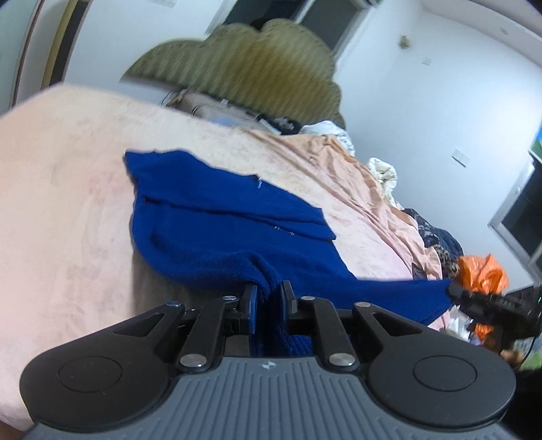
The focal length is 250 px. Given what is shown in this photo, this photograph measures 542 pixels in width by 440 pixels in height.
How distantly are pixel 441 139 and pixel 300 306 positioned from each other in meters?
2.491

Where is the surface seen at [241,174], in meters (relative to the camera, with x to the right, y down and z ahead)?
(-0.067, -0.125, 0.612)

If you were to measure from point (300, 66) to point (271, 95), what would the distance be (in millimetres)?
337

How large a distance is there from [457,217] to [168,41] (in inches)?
99.36

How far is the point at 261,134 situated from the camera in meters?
0.970

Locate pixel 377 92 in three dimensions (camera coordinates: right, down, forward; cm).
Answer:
(116.4, -141.8, 226.0)

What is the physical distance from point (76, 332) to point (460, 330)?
808mm

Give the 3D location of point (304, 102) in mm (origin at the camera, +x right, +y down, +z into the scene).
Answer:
(293, -1024, 1924)

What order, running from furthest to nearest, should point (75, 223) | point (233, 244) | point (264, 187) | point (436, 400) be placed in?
point (264, 187)
point (233, 244)
point (75, 223)
point (436, 400)

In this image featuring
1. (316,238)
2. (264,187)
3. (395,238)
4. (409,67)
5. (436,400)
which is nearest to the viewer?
(436,400)

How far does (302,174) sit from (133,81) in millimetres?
1202

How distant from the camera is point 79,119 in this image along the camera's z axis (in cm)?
42.2

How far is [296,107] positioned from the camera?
6.333 feet

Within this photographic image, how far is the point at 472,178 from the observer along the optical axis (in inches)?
65.05

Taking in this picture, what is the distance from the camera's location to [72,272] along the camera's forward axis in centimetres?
20.1

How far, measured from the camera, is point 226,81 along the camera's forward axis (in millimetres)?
1488

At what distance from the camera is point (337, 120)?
2.276 m

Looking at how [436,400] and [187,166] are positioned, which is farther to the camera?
[187,166]

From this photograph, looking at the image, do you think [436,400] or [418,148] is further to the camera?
[418,148]

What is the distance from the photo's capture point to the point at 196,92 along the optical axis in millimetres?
1371

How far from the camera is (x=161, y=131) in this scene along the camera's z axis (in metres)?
0.589

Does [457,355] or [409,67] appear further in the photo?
[409,67]

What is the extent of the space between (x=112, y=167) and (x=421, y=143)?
244.4 cm
